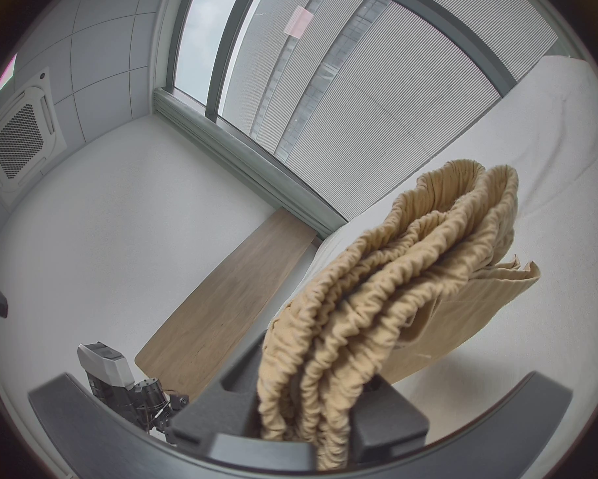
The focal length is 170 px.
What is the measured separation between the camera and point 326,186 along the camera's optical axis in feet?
4.020

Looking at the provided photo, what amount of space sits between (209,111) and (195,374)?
199.0cm

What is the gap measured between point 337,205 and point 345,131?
54.0 centimetres

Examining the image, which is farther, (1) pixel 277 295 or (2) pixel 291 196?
(2) pixel 291 196

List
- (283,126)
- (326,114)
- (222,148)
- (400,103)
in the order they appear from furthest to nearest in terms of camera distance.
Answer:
1. (222,148)
2. (283,126)
3. (326,114)
4. (400,103)

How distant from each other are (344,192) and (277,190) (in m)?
0.511

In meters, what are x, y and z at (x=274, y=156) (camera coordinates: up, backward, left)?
(0.673, -1.290, 0.202)

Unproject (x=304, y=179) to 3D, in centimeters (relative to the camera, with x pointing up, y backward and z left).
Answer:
(46.9, -128.4, -4.3)

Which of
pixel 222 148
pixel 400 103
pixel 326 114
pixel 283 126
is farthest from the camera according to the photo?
pixel 222 148

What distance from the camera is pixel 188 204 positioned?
1.112 metres

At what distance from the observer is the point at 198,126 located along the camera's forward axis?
47.42 inches

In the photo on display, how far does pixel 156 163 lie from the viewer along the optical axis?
43.31 inches

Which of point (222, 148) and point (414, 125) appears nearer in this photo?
point (414, 125)

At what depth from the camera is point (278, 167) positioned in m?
1.276

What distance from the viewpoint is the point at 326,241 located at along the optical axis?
132.4 centimetres

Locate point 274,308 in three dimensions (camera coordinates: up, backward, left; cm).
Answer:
(-43.3, -101.7, 15.5)

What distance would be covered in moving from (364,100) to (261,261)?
46.03 inches

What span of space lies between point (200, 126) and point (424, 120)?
165.2 cm

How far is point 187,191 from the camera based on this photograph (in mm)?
1151

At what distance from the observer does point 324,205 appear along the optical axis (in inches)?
48.59

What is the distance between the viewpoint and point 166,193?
1.061 meters

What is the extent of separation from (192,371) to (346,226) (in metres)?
1.291
